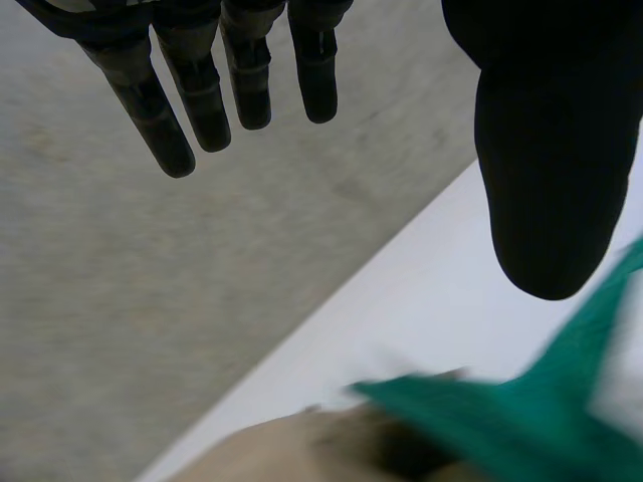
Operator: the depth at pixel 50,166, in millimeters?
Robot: That's 489 mm.
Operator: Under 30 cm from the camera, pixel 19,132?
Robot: no
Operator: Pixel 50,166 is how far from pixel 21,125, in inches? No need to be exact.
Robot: Roughly 2 in in a straight line.
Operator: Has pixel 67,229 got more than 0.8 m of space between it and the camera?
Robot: no
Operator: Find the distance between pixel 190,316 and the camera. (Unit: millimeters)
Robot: Its depth is about 544 mm.
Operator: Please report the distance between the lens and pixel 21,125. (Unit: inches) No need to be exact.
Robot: 19 in from the camera.
